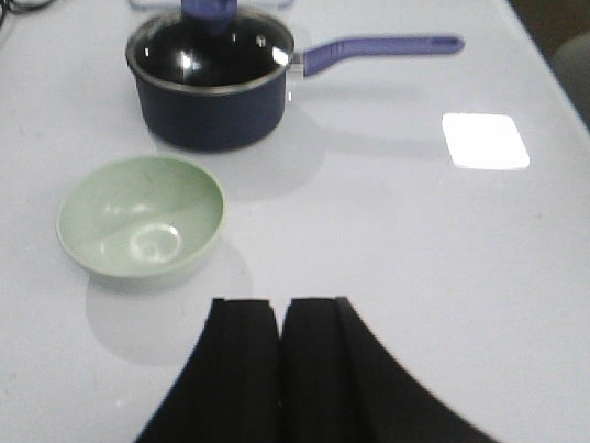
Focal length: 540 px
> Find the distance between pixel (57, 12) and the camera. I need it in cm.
73.6 centimeters
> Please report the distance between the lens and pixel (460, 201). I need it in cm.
54.7 centimeters
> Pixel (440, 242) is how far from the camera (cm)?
51.2 centimeters
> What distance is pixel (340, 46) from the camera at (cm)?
55.0 centimeters
